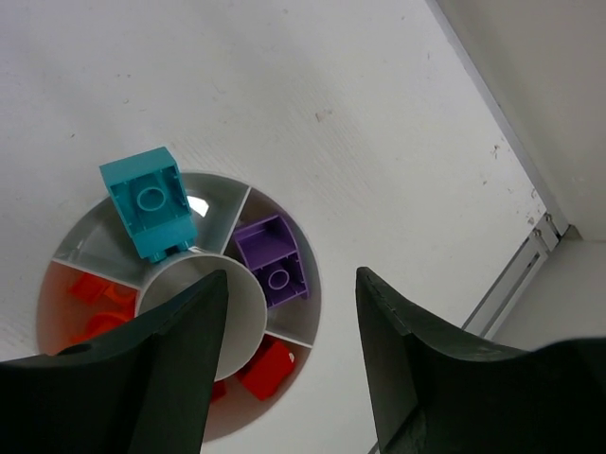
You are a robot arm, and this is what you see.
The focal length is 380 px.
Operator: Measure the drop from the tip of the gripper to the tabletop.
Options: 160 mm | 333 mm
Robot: 160 mm
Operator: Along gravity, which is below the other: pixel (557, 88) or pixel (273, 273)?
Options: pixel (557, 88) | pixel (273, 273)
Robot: pixel (557, 88)
